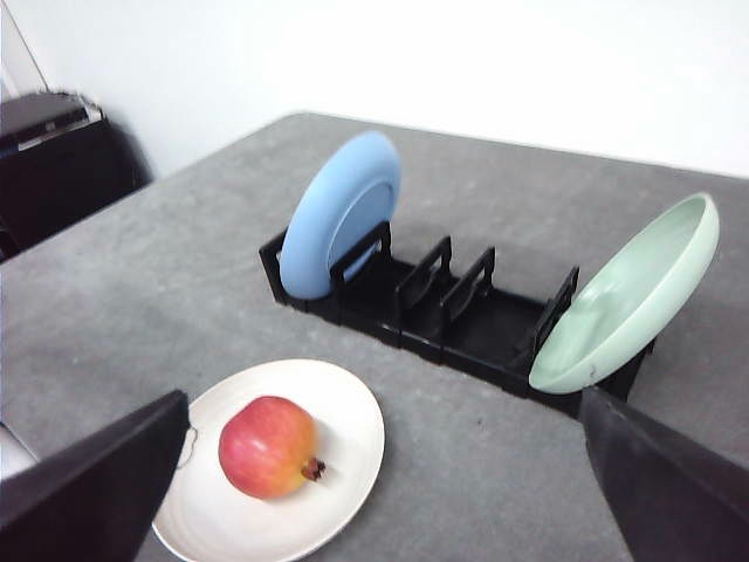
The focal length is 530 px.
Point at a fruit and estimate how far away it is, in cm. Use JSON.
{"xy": [269, 441], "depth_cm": 40.5}
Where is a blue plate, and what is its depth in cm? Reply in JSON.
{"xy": [349, 198], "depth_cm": 51.6}
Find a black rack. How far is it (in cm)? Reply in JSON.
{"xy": [476, 328], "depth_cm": 55.5}
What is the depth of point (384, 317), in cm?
57.2
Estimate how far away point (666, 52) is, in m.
0.692
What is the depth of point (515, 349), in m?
0.522
